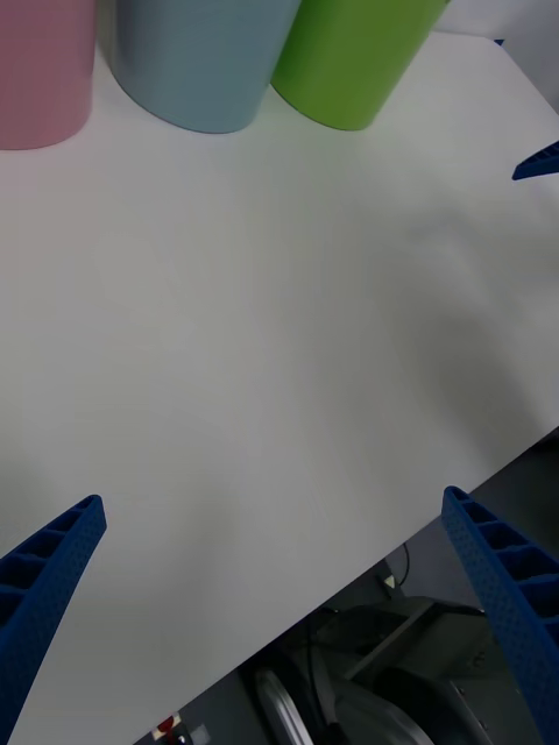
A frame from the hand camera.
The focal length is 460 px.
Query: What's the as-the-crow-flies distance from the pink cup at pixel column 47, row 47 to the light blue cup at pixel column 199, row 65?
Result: 12 centimetres or so.
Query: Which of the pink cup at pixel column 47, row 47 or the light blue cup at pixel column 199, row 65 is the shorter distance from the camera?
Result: The pink cup, I think.
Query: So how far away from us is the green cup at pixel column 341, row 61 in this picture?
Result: It's 45 centimetres away.
